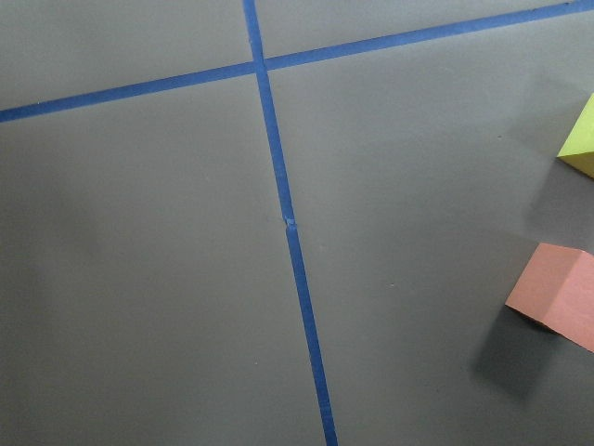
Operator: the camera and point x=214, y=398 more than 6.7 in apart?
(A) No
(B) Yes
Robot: (B) Yes
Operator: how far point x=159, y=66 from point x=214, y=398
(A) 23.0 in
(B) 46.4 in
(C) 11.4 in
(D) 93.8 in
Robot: (C) 11.4 in
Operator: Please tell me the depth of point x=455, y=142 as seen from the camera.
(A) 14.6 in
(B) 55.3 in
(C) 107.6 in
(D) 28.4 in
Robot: (A) 14.6 in
